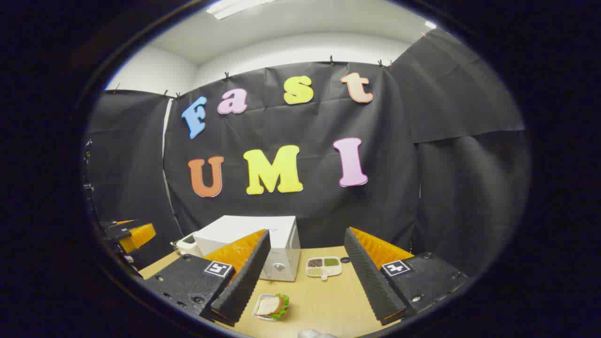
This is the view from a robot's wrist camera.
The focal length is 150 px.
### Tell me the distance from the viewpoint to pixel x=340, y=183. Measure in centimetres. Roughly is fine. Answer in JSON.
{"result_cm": 85}

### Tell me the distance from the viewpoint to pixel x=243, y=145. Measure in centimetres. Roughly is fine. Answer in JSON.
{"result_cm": 91}

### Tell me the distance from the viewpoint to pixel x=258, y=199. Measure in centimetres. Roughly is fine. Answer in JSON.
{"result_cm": 90}

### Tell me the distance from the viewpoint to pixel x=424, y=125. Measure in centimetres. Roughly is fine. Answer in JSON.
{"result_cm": 61}

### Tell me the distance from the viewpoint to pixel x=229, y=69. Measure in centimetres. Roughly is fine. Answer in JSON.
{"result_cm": 93}

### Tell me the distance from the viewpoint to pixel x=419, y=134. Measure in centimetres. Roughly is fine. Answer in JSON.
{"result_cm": 67}

